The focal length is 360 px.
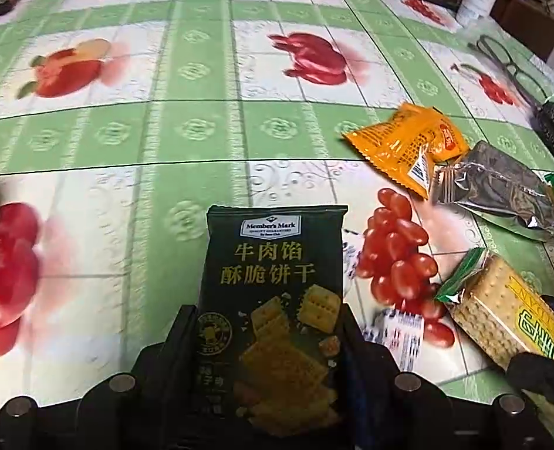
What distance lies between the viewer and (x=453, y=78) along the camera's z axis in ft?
1.014

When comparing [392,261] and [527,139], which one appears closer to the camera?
[392,261]

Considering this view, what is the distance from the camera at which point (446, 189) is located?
19.9cm

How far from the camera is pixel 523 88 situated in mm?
328

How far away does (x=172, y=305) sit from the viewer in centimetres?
15.1

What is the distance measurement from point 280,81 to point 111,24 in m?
0.188

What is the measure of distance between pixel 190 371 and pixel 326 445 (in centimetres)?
4.3

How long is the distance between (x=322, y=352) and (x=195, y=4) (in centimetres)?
36.4

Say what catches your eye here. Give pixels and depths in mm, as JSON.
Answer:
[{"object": "bench", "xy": [193, 117], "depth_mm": 220}]

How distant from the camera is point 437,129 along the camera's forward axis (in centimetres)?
21.4

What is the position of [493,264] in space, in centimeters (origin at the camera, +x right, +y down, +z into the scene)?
(10.6, 1.9, 15.3)

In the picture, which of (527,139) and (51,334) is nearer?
(51,334)

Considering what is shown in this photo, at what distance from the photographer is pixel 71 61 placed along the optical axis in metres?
0.245

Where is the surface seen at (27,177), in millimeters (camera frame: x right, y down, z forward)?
(-146, -28, 176)

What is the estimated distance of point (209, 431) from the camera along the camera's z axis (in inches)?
3.41

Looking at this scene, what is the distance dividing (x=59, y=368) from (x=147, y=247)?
0.071 m

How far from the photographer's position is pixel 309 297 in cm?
10.6

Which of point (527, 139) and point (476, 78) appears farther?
point (476, 78)
